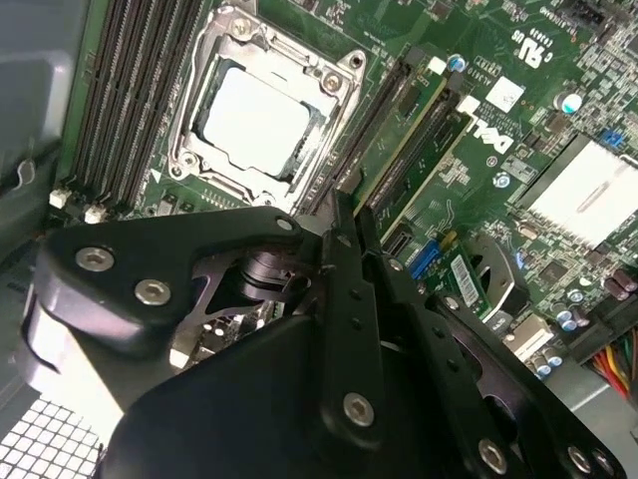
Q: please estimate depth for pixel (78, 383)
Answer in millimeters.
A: 68 mm, roughly.
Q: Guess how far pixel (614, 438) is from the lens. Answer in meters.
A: Looks like 0.207 m.
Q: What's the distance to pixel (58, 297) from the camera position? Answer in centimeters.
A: Somewhere near 6.5 cm.
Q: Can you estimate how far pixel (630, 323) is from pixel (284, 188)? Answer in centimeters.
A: Estimated: 19.6 cm.
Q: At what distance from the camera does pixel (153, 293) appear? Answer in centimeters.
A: Somewhere near 7.0 cm.
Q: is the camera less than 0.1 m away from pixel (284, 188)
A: no
